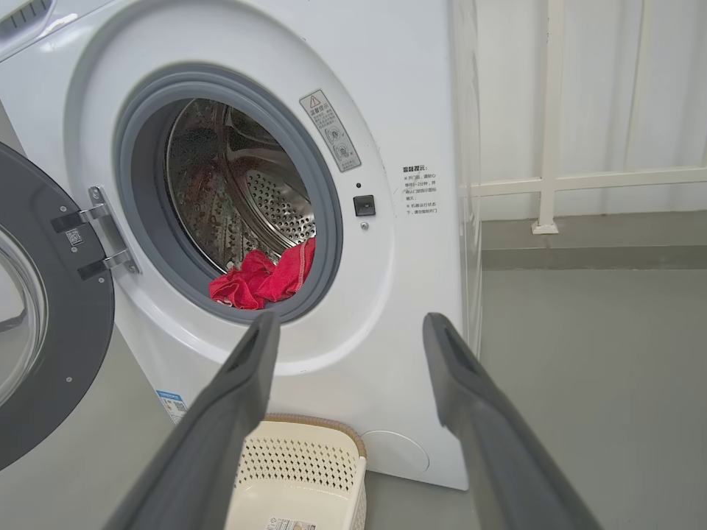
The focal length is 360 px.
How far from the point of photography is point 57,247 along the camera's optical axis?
0.436 metres

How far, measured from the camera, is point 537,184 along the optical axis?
98.8 centimetres

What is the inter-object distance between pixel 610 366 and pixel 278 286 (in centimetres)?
63.7

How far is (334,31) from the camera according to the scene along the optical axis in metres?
0.285

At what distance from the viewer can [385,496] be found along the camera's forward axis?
525 mm

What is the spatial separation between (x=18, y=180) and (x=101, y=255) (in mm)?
133

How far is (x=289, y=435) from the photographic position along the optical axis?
1.729 feet

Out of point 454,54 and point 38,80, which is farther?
point 38,80

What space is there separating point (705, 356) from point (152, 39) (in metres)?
0.996

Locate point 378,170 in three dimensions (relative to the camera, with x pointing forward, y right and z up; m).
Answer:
(0.340, 0.024, 0.088)

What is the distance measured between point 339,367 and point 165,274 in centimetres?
28.6

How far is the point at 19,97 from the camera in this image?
1.375 ft

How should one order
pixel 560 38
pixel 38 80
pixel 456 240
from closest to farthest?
1. pixel 456 240
2. pixel 38 80
3. pixel 560 38

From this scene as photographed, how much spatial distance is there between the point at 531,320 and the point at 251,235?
2.168 ft

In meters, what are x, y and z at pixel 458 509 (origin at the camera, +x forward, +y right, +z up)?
(0.493, 0.145, -0.338)

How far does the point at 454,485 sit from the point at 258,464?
0.295 metres

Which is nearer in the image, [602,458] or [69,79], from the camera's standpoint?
[69,79]

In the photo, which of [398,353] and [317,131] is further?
[398,353]

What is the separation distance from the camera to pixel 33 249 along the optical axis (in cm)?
41.5

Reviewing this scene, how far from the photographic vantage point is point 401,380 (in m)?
0.430

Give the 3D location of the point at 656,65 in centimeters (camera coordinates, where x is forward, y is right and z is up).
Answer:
(83.4, 71.1, 46.9)

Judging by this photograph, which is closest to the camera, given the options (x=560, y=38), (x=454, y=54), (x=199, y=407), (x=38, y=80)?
(x=199, y=407)

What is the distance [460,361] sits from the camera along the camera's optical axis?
83 mm
